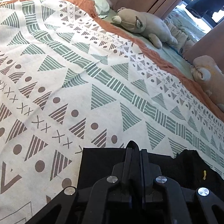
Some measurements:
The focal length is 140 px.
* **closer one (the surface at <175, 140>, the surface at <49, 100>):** the surface at <49, 100>
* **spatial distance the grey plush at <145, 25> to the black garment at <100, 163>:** 92.5 cm
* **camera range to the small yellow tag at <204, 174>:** 27.3 cm
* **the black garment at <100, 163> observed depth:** 18.9 cm
